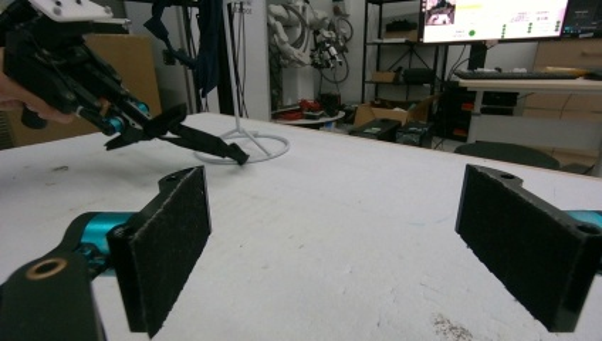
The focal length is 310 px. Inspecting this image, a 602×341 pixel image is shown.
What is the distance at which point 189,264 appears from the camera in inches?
3.42

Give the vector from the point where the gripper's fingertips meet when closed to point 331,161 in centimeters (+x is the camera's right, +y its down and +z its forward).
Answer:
(3.0, -1.7, 28.5)

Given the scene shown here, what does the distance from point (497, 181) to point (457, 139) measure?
117.18 inches

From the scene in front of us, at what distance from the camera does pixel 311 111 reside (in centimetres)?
307.2

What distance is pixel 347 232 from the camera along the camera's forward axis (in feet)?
0.803

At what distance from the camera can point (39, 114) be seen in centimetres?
29.7

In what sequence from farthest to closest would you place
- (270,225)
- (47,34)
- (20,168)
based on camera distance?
(20,168) → (47,34) → (270,225)

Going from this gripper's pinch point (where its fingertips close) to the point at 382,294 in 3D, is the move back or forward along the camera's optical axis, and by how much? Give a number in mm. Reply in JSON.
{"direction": "forward", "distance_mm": 69}

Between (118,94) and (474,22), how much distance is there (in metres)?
1.656

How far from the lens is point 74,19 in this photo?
28.4cm

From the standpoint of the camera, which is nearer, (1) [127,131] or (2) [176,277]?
(2) [176,277]

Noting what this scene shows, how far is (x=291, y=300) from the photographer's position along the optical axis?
0.179 meters

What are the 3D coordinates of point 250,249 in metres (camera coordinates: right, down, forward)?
(-0.037, 0.058, 0.226)

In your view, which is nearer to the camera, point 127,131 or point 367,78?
point 127,131

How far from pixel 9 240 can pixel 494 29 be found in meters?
1.812

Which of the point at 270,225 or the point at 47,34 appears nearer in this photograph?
the point at 270,225

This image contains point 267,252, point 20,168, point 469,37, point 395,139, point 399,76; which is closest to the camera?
point 267,252

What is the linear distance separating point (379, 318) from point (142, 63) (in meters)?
2.132

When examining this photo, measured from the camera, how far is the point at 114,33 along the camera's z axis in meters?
1.924

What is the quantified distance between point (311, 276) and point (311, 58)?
303.0cm

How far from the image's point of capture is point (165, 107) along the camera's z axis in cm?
241.3

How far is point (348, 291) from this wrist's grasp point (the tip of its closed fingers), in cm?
10.0

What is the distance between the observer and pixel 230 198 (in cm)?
30.4

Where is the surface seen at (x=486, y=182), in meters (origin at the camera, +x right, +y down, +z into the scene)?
(0.053, 0.004, 0.088)

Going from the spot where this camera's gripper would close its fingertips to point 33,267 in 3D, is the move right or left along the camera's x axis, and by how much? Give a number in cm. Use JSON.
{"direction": "left", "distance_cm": 5.8}

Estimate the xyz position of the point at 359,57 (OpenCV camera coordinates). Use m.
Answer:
(0.634, -1.212, 3.331)

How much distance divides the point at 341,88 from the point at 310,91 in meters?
0.438
